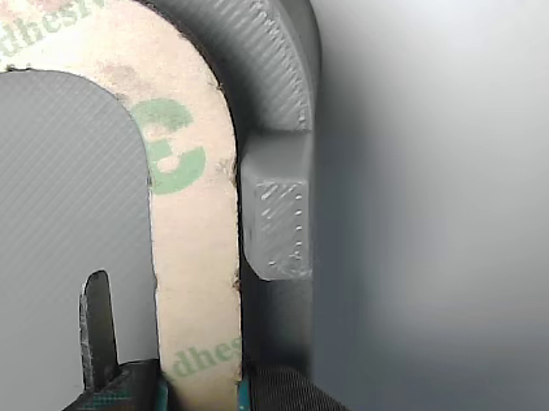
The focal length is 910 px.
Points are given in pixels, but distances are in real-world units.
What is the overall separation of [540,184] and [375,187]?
0.034 meters

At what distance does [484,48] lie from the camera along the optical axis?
6.45 inches

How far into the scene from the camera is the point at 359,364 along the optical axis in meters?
0.190

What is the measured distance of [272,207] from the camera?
9.9cm

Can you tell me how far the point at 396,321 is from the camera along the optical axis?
185mm

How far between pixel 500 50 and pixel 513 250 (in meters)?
0.042

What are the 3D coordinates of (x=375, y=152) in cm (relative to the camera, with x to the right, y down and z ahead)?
(1.9, -1.0, 17.3)

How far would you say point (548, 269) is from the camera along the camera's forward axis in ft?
0.587

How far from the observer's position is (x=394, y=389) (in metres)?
0.191

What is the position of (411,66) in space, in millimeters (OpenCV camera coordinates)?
(26, -26, 166)

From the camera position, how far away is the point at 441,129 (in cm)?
17.0

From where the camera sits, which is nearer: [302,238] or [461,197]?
[302,238]

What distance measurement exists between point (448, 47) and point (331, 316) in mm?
61

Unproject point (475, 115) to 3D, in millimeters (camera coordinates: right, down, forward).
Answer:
(39, -17, 169)

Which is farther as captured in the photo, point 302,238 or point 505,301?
point 505,301

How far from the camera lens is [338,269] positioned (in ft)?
0.597

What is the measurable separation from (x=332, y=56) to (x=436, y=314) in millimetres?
58

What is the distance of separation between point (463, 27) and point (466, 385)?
0.078 meters

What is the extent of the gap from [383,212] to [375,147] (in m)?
0.014

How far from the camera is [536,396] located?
0.190m

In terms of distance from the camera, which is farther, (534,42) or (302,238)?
(534,42)
